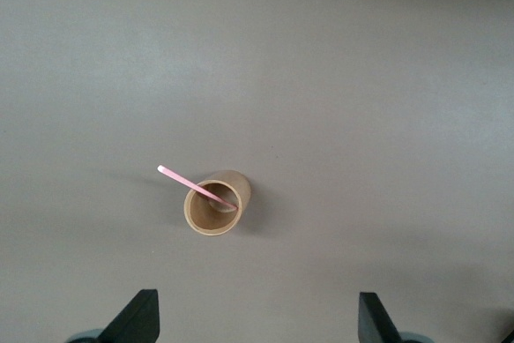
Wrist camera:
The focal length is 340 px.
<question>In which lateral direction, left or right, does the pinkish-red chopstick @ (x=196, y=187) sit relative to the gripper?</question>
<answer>Easy: left.</answer>
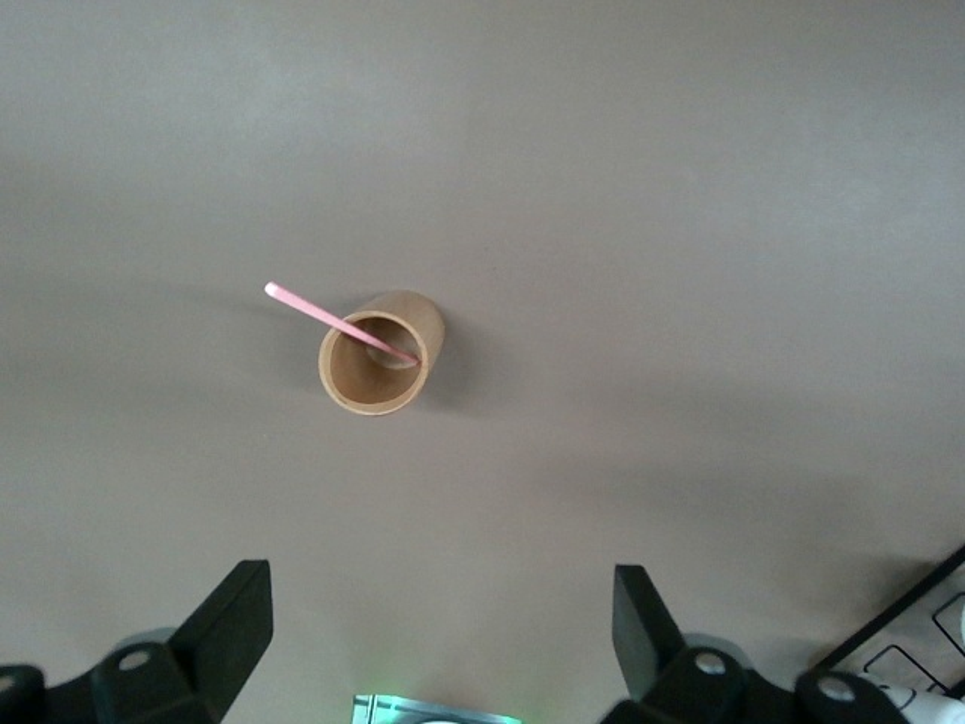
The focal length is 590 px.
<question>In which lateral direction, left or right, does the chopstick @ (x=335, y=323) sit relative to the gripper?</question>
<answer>Easy: left.</answer>
